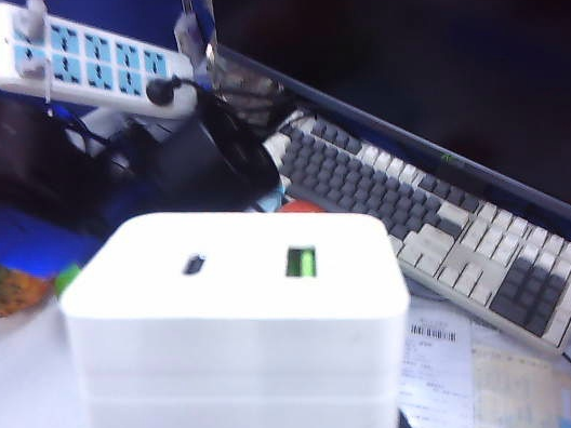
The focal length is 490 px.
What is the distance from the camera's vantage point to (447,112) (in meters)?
0.44

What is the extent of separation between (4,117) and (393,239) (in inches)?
17.68

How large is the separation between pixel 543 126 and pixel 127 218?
13.12 inches

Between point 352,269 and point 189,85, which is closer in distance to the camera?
point 352,269

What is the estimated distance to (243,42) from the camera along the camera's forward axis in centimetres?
55.5

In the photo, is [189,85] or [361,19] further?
[189,85]

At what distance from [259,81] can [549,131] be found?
0.39m

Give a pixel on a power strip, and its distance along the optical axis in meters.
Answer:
(91, 59), 0.652 meters

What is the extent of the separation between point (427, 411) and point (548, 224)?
0.28m

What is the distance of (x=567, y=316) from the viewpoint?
0.52 meters

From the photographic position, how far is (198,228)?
9.1 cm

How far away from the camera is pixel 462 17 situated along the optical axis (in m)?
0.38

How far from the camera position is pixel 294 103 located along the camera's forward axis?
2.377ft

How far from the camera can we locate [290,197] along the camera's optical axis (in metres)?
0.64

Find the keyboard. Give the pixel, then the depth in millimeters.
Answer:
[442,230], 592 millimeters

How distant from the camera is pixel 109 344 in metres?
0.07

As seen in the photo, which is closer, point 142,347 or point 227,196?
point 142,347

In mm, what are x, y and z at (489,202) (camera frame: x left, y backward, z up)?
(-256, -608, 14)

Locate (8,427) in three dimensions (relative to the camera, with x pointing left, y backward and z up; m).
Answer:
(0.270, -0.496, -0.208)
